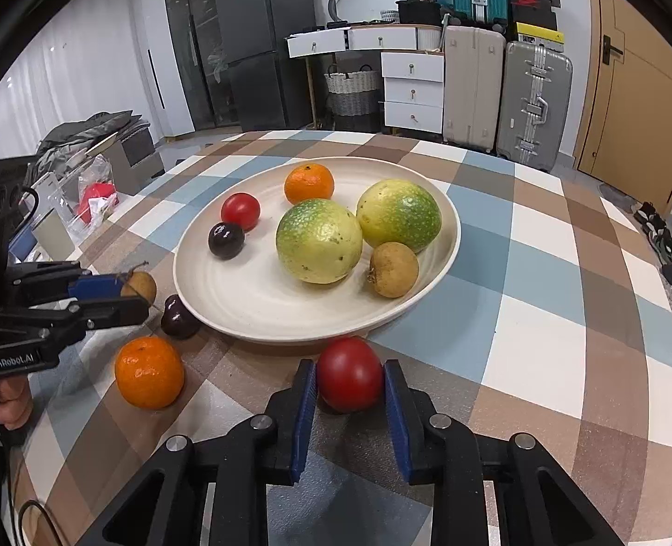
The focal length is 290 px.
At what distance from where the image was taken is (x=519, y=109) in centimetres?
108.9

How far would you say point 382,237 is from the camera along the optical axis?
0.174 metres

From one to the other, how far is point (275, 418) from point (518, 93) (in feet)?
5.490

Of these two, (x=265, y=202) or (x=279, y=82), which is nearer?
(x=265, y=202)

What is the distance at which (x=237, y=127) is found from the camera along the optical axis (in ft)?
7.599

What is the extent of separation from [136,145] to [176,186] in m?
1.600

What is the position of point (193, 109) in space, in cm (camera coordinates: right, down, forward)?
(-154.1, -178.7, 241.4)

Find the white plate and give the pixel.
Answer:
(446, 252)

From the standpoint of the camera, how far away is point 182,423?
0.130 metres

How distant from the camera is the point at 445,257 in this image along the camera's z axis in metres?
0.171

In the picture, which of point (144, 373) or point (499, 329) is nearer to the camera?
point (144, 373)

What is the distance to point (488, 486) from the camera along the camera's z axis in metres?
0.090

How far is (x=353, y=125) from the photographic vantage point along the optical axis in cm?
178.3

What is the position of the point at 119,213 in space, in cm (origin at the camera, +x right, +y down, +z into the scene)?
(-35.2, -10.6, 35.7)

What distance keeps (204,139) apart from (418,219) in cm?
304.0

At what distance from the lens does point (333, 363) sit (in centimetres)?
11.5

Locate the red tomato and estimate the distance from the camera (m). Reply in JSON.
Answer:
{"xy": [350, 373], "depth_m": 0.112}

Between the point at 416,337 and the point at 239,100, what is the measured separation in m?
2.479

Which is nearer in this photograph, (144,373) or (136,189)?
(144,373)

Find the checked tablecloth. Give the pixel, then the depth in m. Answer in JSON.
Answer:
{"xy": [544, 303], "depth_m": 0.159}
